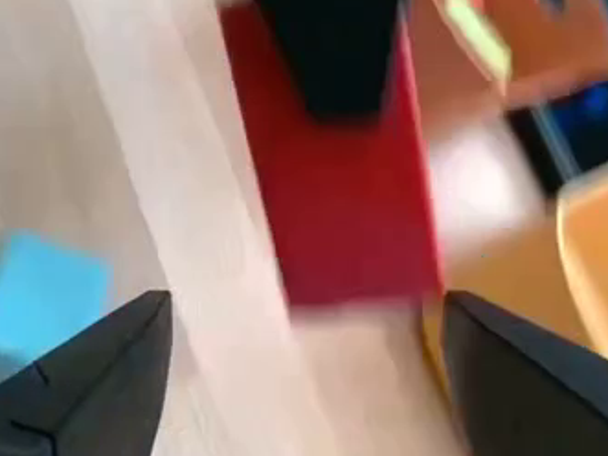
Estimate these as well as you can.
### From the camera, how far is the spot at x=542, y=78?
Around 39.1 cm.

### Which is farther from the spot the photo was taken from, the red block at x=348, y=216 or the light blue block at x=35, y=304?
The more distant is the light blue block.

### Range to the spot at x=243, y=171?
It's about 24.2 cm away.

